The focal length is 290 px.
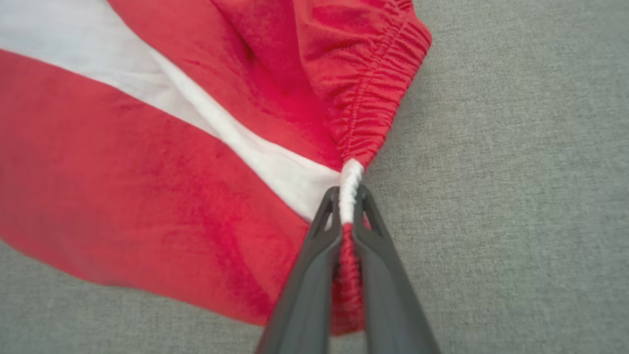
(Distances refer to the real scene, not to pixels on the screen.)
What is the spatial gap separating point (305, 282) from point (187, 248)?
8.1cm

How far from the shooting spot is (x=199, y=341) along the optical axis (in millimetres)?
119

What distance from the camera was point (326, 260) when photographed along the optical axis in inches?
2.83

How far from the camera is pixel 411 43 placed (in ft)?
0.376

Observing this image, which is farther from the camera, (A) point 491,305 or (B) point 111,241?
(B) point 111,241

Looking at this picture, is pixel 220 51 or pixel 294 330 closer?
pixel 294 330

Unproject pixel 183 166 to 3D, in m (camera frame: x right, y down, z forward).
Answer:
(-0.063, -0.005, 0.144)

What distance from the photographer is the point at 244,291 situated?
11.4 cm

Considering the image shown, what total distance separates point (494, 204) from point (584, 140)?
0.156ft

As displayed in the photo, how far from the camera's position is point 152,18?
0.501ft

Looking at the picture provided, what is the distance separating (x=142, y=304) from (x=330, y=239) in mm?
103

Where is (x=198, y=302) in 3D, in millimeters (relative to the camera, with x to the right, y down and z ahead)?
(-48, 52, 122)

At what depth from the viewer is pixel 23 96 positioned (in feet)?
0.570

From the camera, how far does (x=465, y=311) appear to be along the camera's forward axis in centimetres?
9.6

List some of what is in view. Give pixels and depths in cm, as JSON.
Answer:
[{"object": "gathered cloth", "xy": [158, 138], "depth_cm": 15.1}]

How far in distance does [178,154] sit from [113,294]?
0.228ft

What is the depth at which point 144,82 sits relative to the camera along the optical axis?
16.0cm

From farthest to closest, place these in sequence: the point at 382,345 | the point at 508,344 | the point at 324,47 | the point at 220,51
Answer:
the point at 220,51
the point at 324,47
the point at 508,344
the point at 382,345
